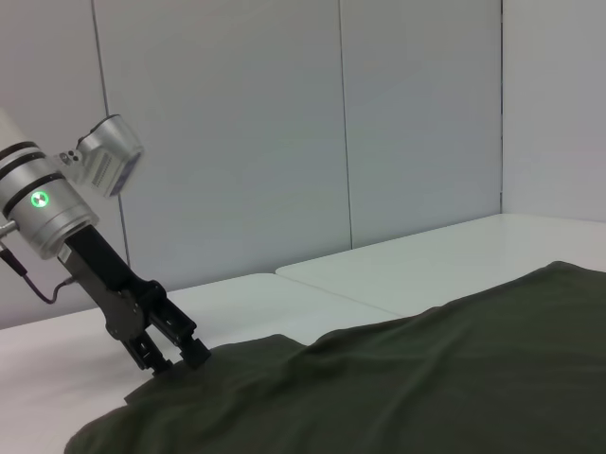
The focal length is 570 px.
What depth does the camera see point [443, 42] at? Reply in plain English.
The estimated depth of point [443, 42] from the camera is 106.6 centimetres.
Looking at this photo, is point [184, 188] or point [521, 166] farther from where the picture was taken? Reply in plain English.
Looking at point [184, 188] and point [521, 166], the one further back is point [521, 166].
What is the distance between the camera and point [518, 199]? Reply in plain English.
The range from the camera to point [518, 199] is 117.9 centimetres.
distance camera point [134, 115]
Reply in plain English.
The distance between the lens and point [134, 115] is 78.0 centimetres.
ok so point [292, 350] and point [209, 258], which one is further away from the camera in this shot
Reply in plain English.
Between point [209, 258] and point [292, 350], the one that lies farther from the camera is point [209, 258].
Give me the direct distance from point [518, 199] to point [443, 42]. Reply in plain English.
Measured point to point, point [518, 199] and point [443, 42] are 35.5 centimetres apart.
